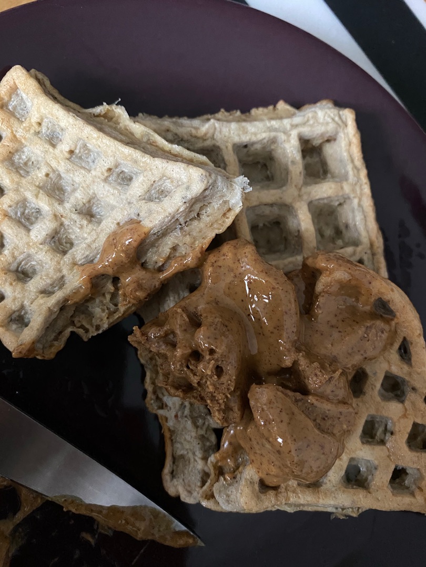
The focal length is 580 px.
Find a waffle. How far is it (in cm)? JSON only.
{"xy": [290, 178], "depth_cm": 19.3}
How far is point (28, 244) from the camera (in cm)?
17.4
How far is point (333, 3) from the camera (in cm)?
22.5
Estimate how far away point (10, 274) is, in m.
0.17
